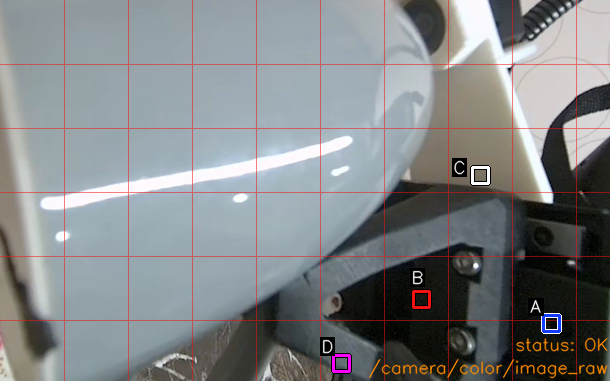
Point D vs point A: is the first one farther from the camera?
no

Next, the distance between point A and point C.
4.4 centimetres

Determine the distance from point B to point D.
3.6 centimetres

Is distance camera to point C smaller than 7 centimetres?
no

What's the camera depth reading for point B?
14.7 centimetres

